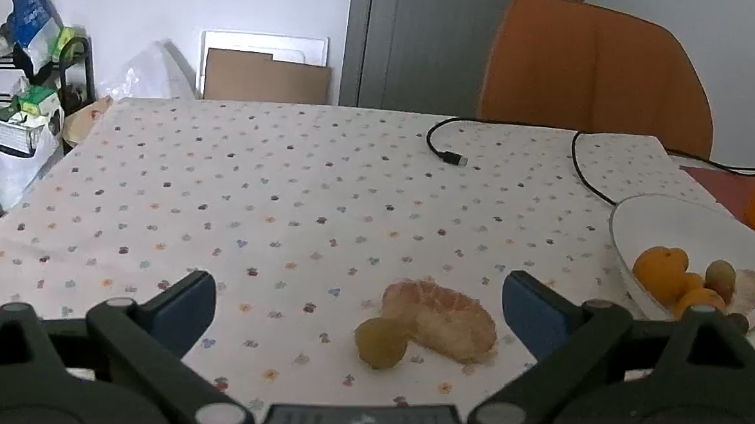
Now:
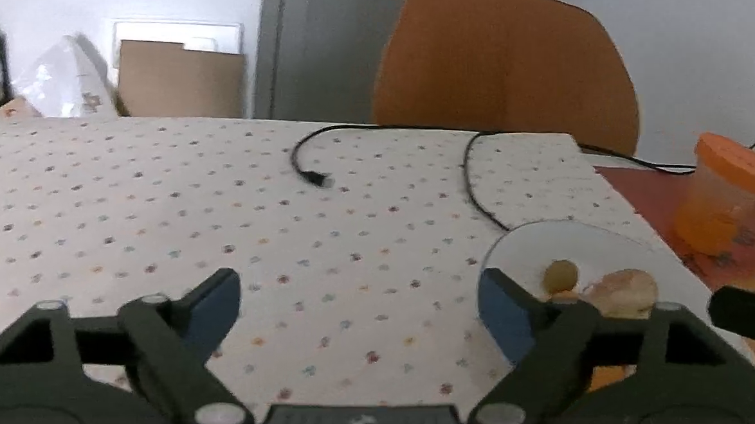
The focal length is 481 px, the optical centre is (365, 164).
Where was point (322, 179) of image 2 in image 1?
[456, 159]
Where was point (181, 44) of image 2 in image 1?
[269, 55]
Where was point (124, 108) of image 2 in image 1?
hidden
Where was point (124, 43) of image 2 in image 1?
[213, 51]
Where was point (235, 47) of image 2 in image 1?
[322, 60]
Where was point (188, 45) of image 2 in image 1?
[276, 56]
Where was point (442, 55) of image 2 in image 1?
[540, 64]
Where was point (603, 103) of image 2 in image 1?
[680, 113]
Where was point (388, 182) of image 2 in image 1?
[510, 165]
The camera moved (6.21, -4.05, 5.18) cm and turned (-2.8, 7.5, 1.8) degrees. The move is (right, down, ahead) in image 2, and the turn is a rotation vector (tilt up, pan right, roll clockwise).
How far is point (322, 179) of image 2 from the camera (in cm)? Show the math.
Same point in image 1: (456, 159)
Lens distortion: small
Corrected for the turn = (456, 159) rotated by (2.8, -7.5, -1.8) degrees = (392, 134)
Disparity in x = 392 − 322 = 70 px
Pixels from centre = 392 − 365 = 27 px
Depth = (focal length × move right − pixels from centre × move ahead) ÷ disparity = (481 × 6.21 − 27 × 5.18) ÷ 70 = (2987.01 − 139.86) ÷ 70 = 2847.15 ÷ 70 = 40.7 cm
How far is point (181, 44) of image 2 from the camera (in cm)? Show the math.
Same point in image 1: (269, 55)
Lens distortion: too large to triangulate
Depth by eye ≈ 146.1 cm
